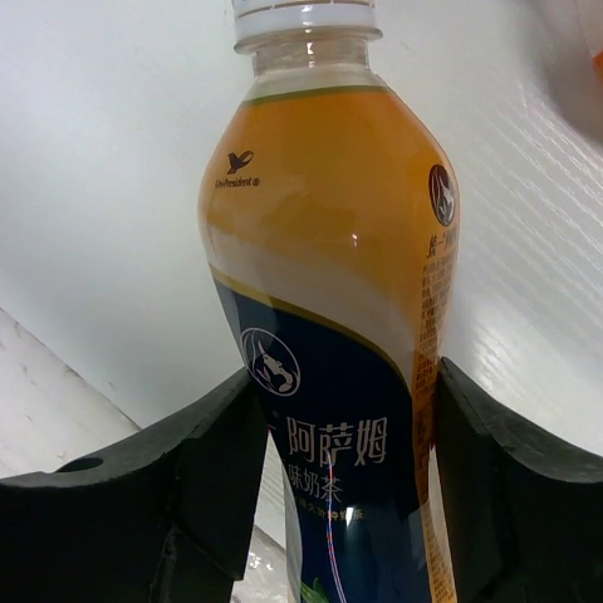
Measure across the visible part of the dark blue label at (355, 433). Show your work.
Physical size ≈ 3.2 cm
Edge pixels: (281, 454), (411, 418)
Size in pixels = √((411 - 281)² + (454 - 418)²) = 135 px
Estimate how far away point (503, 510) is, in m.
0.07
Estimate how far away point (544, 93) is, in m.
0.16
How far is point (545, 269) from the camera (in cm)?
17.4
